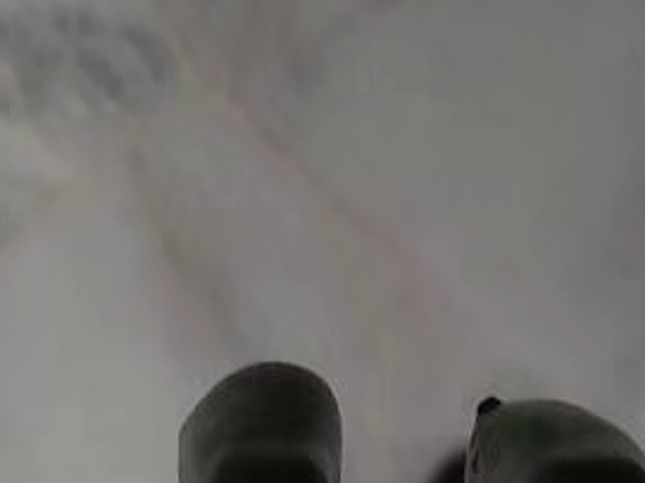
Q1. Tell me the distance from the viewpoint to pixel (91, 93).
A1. 26.1 inches

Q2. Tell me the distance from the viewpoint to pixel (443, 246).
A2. 25.3 inches

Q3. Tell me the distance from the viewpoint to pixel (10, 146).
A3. 25.9 inches

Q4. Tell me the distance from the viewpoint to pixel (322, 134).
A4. 25.8 inches

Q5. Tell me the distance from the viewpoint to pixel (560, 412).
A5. 3.5 inches

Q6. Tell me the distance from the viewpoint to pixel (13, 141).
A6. 26.0 inches

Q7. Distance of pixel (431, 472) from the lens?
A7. 24.5 inches

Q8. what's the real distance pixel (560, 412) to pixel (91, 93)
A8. 24.1 inches

